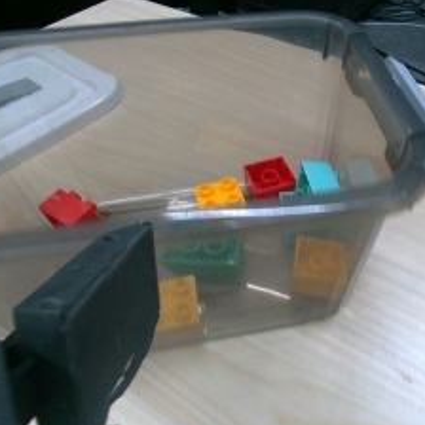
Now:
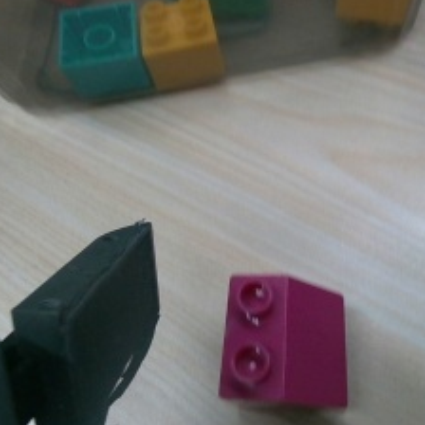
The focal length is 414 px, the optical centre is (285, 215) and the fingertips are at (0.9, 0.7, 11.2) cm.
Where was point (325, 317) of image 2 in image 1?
out of view
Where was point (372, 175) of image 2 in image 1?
out of view
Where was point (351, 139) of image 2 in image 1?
[295, 404]
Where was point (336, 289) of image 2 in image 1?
out of view
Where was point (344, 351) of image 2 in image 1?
out of view
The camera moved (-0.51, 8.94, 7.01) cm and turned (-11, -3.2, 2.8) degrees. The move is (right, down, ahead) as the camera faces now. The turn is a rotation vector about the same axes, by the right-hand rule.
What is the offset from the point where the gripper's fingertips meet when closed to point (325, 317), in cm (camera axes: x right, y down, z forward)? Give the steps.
Same point in image 1: out of view, so can't triangulate
Depth by eye ≈ 11.7 cm
Right of the camera = (x - centre x) * depth / focal length = (325 - 285) * 11.7 / 414 = 1.1 cm
Down from the camera = (y - centre y) * depth / focal length = (317 - 215) * 11.7 / 414 = 2.9 cm
Offset = (right, down, depth) - fingertips = (1.1, 2.9, 11.7) - (0.9, 0.7, 11.2) = (0.2, 2.2, 0.5) cm
Between the fingers? no
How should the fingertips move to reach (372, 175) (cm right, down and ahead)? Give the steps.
Same point in image 1: out of view, so can't triangulate
Depth by eye ≈ 16.1 cm
Right of the camera = (x - centre x) * depth / focal length = (372 - 285) * 16.1 / 414 = 3.4 cm
Down from the camera = (y - centre y) * depth / focal length = (175 - 215) * 16.1 / 414 = -1.6 cm
Offset = (right, down, depth) - fingertips = (3.4, -1.6, 16.1) - (0.9, 0.7, 11.2) = (2.5, -2.3, 4.9) cm
Between the fingers? no
